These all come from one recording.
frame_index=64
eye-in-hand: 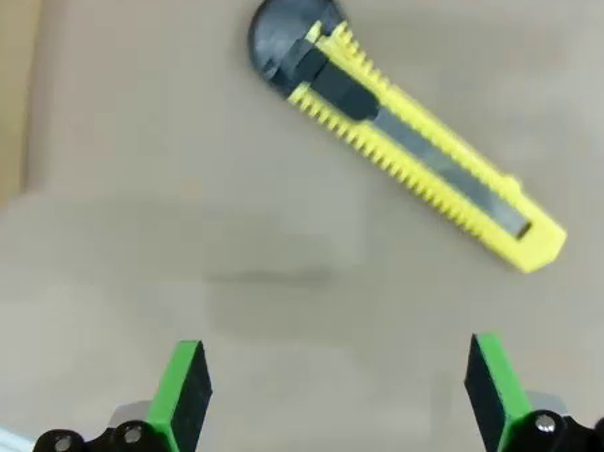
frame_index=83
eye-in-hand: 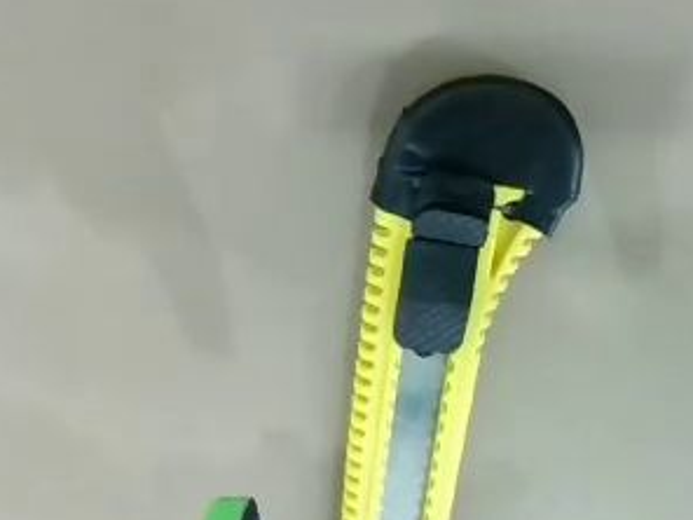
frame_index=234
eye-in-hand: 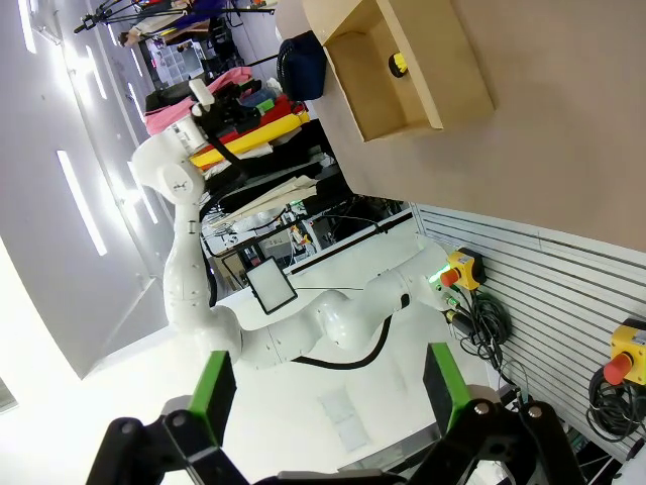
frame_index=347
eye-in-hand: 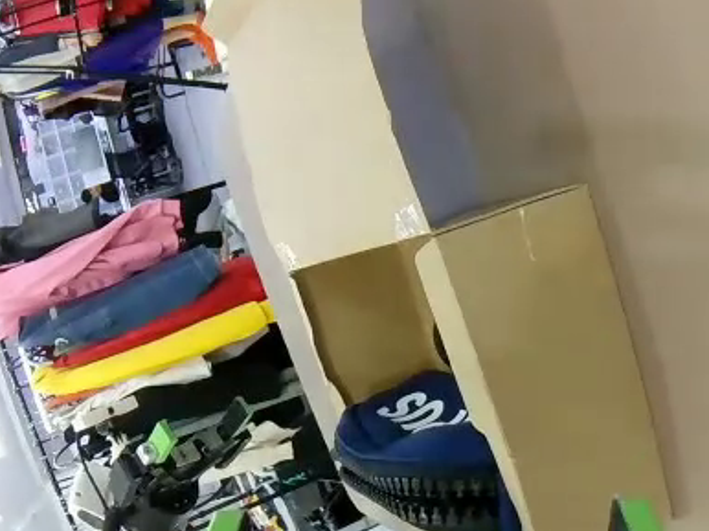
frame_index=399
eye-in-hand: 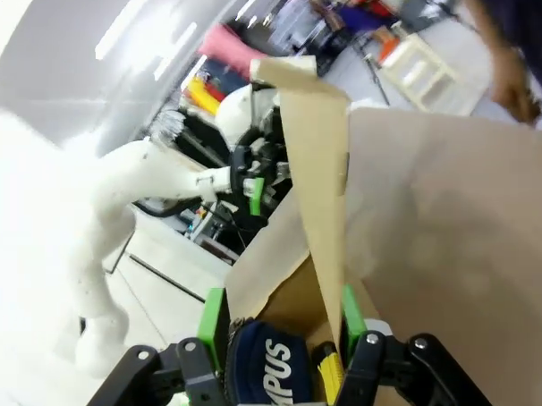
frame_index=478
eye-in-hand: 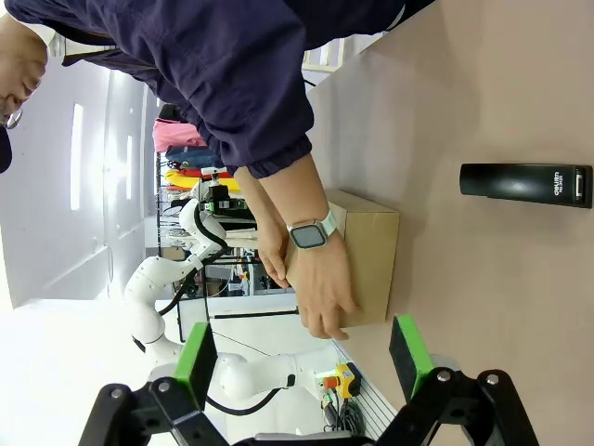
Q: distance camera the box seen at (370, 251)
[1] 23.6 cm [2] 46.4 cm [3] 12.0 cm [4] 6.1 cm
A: [2] 46.4 cm
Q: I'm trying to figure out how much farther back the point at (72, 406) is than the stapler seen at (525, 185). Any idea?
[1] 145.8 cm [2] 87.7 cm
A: [1] 145.8 cm
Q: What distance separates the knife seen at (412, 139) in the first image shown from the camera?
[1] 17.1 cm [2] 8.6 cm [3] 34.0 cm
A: [1] 17.1 cm
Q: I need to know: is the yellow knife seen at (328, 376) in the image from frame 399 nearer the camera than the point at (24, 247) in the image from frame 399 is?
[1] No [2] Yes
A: [2] Yes
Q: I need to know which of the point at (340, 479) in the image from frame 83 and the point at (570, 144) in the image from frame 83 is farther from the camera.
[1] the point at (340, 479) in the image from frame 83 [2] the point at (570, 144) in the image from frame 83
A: [1] the point at (340, 479) in the image from frame 83
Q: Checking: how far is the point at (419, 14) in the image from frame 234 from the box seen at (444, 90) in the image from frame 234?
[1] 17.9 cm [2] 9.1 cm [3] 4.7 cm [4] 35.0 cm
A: [2] 9.1 cm
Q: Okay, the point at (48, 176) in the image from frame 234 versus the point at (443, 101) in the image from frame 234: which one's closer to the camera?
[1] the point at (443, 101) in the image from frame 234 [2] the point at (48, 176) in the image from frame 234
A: [1] the point at (443, 101) in the image from frame 234
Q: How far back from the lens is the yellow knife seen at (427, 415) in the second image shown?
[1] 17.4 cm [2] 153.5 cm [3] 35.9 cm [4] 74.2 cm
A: [1] 17.4 cm
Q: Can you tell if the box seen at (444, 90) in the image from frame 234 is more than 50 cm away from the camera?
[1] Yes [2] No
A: [2] No
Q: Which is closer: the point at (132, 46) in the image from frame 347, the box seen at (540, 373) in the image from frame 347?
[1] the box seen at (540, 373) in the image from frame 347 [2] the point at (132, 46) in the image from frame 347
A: [1] the box seen at (540, 373) in the image from frame 347
